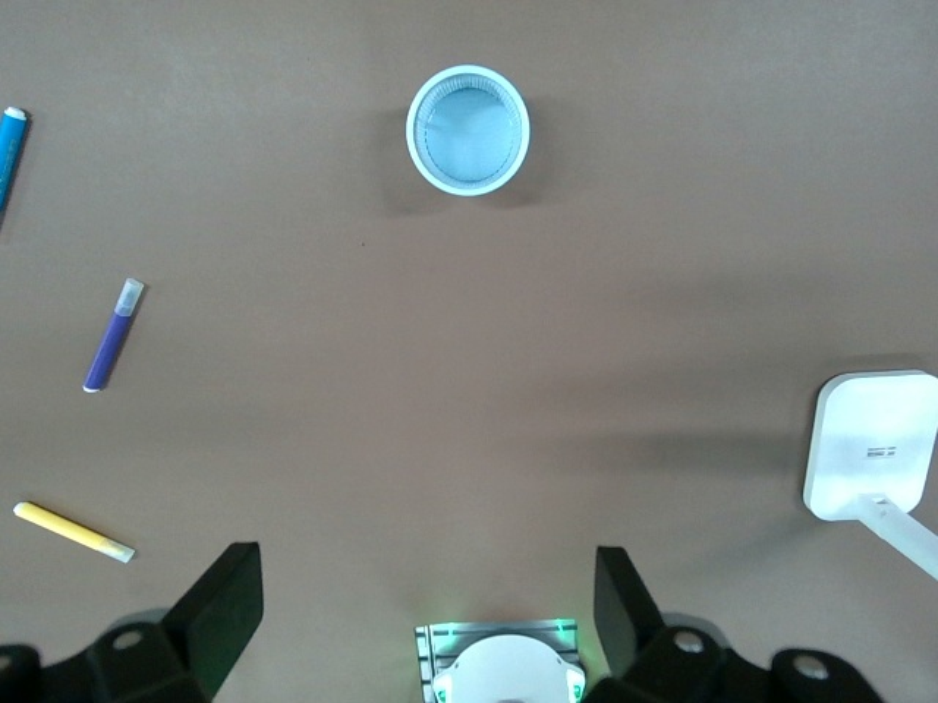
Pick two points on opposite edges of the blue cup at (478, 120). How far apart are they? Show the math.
Real size ≈ 9.1 cm
Endpoints: (422, 176), (514, 85)
Apparent size = √((514 - 422)² + (176 - 85)²) = 129 px
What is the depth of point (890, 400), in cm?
56.6
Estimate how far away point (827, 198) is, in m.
0.518
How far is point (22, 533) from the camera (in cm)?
64.4
